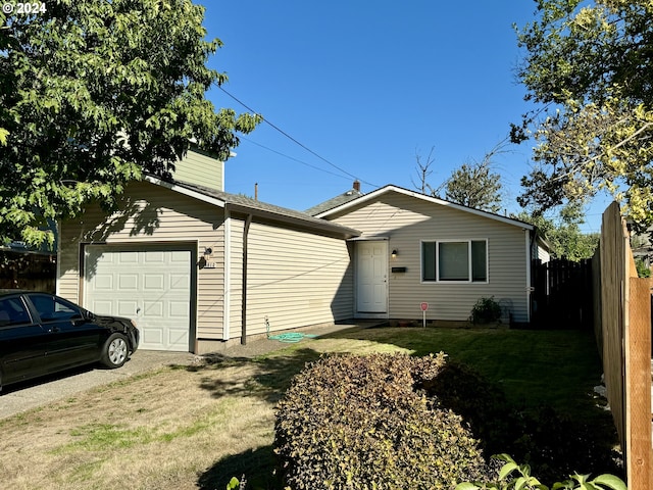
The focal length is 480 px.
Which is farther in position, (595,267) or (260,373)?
(595,267)

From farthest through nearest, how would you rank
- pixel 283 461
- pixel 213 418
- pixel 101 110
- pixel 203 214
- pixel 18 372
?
pixel 203 214, pixel 101 110, pixel 18 372, pixel 213 418, pixel 283 461

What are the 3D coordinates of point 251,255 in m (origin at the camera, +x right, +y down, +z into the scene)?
(-1.64, 0.23, 10.57)

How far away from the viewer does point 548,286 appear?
14.4 m

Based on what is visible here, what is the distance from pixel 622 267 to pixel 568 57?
848 centimetres

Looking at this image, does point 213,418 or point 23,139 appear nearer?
point 213,418

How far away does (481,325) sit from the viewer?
1384 centimetres

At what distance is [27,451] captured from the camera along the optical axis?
4.93 m

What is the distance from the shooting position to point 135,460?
4613mm

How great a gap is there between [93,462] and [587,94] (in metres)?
10.6

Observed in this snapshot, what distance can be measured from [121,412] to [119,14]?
22.6 feet

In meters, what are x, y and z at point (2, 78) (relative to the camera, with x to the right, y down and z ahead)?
(-4.95, -2.55, 7.38)

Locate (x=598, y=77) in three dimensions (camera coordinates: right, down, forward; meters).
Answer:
(5.29, -3.27, 9.41)

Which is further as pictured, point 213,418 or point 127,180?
point 127,180

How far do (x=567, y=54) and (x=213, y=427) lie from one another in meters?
9.35

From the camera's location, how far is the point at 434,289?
14828 mm

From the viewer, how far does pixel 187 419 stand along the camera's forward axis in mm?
5766

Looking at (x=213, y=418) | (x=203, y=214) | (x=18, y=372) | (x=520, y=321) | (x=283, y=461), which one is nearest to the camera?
(x=283, y=461)

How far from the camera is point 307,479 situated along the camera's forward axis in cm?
271

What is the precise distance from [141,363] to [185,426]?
3.84 metres

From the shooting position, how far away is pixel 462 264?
14.6 metres

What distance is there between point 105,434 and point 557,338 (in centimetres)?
990

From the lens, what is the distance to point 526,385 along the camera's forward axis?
6641mm
